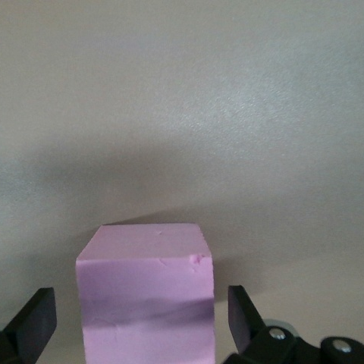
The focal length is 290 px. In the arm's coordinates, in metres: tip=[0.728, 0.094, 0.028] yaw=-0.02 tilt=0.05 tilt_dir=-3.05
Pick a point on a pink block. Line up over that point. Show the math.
Pink block: at (143, 299)
Spot straight below the gripper: (142, 290)
Error right in the image ≈ 0.003 m
Error up in the image ≈ 0.008 m, after correcting for the viewing angle (in raw pixels, the point is below the landing spot)
Image right, in the arm's axes = (cos(yaw), sin(yaw)) = (cos(-0.02), sin(-0.02)) = (1.000, -0.020)
Image up, in the arm's axes = (-sin(yaw), cos(yaw)) = (0.020, 1.000)
Move = error right * image right + error up * image up = 0.003 * (1.000, -0.020) + 0.008 * (0.020, 1.000) = (0.003, 0.008) m
Goal = tip + move = (0.728, 0.094) + (0.003, 0.008) = (0.731, 0.102) m
Distance to move = sqrt(0.003^2 + 0.008^2) = 0.009 m
Lined up already (within 0.02 m)? 0.009 < 0.02, so yes
